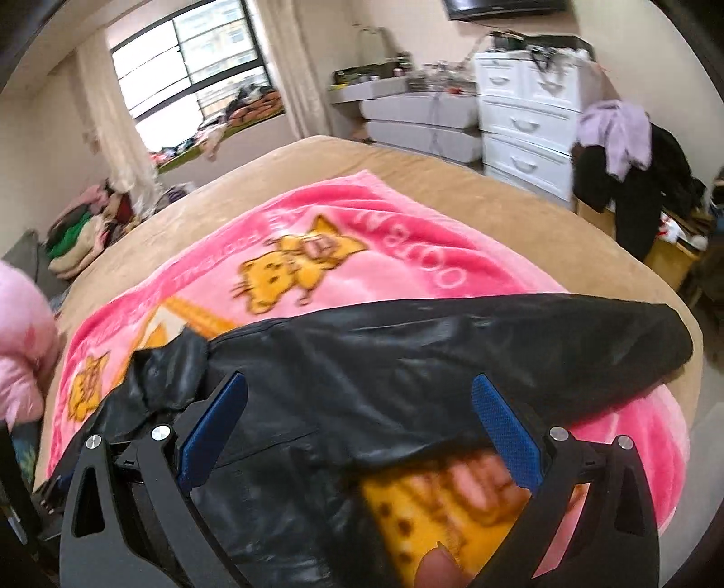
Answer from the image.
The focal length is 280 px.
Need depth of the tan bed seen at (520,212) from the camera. 401 millimeters
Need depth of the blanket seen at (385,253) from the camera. 388 millimeters
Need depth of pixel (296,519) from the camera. 164 millimeters
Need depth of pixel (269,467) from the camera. 198 millimeters
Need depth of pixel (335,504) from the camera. 163 millimeters
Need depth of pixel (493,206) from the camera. 429 millimeters
